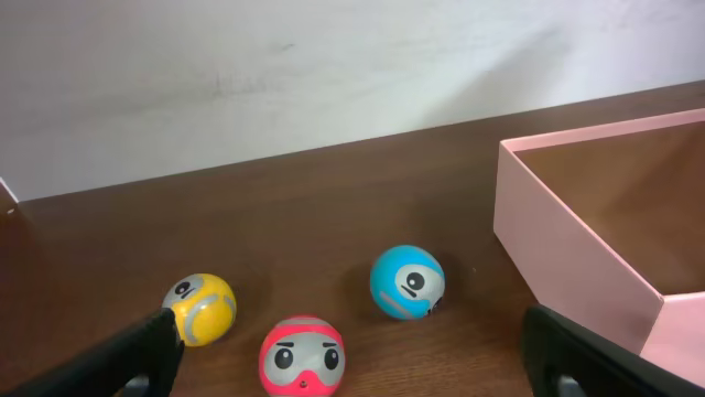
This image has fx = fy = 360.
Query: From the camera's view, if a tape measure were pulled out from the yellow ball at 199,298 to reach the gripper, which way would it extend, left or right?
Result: right
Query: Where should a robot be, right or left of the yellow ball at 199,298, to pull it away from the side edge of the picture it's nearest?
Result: right
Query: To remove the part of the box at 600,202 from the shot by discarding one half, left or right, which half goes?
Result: right
